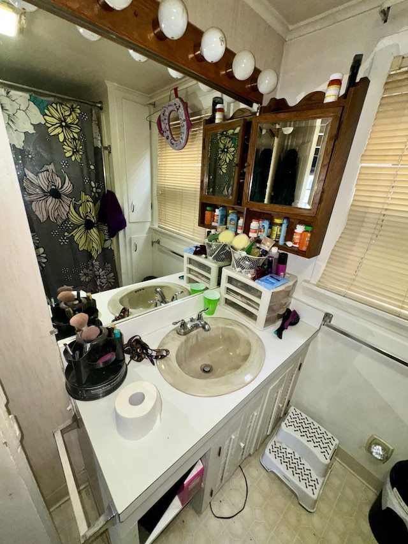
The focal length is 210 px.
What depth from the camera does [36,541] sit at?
1.62 ft

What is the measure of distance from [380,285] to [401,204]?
0.34 m

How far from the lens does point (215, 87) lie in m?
0.89

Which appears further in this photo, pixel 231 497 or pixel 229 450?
pixel 231 497

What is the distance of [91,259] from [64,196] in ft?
0.75

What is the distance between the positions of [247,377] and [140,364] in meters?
0.43

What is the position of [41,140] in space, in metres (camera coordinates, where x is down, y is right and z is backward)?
(-0.38, -0.47, -0.60)

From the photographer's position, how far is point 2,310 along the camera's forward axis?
583 mm

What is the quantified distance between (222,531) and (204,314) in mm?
981

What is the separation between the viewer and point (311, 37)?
940 millimetres

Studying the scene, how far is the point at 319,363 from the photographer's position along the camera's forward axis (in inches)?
47.7

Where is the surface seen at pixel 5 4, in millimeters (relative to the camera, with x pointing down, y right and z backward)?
(-650, -483, -511)

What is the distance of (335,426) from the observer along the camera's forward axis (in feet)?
4.02

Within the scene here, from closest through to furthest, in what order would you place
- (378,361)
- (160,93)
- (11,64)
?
(11,64) → (160,93) → (378,361)

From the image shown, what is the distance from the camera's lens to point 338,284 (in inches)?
41.4

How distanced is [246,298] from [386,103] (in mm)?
974

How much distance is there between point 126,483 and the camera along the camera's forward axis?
20.4 inches

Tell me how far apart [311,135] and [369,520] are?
1844 millimetres

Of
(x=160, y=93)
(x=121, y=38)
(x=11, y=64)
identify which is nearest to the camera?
(x=11, y=64)

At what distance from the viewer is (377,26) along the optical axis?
792 mm

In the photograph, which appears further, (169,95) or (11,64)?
(169,95)

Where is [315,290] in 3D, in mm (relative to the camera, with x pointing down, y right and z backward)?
(99, 594, -1122)

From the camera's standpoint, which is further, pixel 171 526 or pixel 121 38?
pixel 171 526
